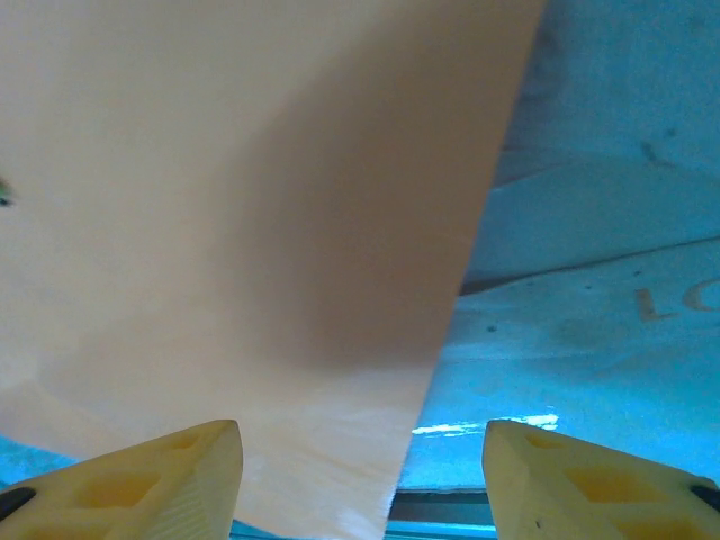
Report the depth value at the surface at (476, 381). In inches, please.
4.5 in

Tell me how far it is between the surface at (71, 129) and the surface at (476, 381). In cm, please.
11.2 cm

